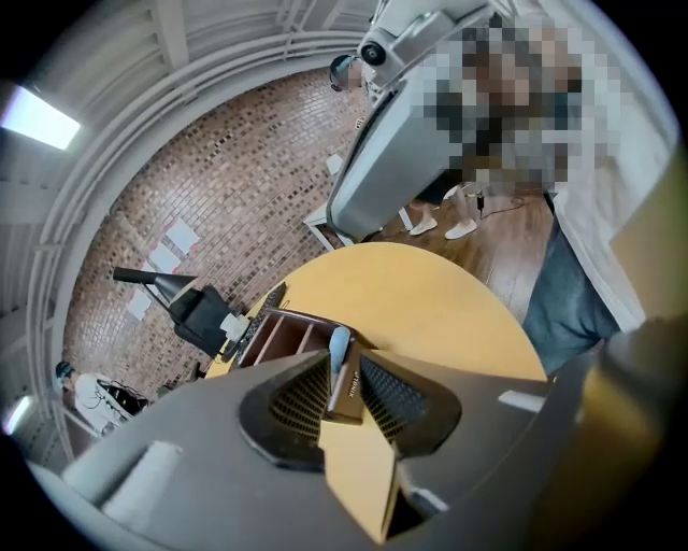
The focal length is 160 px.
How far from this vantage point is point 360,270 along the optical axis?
394mm

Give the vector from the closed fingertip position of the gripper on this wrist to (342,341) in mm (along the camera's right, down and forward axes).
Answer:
(-9, 15, 45)

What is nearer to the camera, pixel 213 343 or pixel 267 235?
pixel 213 343

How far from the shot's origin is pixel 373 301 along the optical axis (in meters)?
0.295

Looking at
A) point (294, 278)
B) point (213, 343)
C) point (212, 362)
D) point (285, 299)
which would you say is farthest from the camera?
point (212, 362)

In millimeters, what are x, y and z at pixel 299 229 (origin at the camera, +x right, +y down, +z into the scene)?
(-485, -481, 1708)

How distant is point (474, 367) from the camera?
130mm

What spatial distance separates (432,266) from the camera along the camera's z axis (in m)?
0.262

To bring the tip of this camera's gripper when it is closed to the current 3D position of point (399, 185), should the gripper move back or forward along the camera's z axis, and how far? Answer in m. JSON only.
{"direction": "back", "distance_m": 0.038}

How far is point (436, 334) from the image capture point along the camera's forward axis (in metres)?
0.184

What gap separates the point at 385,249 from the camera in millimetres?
393

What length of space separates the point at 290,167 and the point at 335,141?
71.4cm

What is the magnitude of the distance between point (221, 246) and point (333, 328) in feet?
5.476

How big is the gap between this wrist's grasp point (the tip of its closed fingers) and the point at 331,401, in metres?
0.090

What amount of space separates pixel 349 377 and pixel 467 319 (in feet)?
0.524

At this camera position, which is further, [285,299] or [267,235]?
[267,235]

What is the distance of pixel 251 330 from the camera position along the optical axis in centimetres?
49.2

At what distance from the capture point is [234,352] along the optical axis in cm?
50.8

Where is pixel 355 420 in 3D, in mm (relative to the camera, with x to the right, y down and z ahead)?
(14, 175, 154)

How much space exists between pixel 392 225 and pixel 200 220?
2157 mm

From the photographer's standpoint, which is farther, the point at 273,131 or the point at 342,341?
the point at 273,131

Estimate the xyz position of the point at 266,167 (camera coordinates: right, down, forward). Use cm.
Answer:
(-79.6, -109.1, 139.6)

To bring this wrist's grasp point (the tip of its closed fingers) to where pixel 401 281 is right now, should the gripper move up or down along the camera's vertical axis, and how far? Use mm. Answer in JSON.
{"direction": "up", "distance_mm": 39}

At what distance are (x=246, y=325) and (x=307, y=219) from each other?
4.395 ft

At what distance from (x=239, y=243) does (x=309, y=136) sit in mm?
1447

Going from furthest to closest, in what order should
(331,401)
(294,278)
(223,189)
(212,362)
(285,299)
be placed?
(212,362) > (223,189) > (294,278) > (285,299) > (331,401)

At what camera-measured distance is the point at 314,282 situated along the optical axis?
503mm
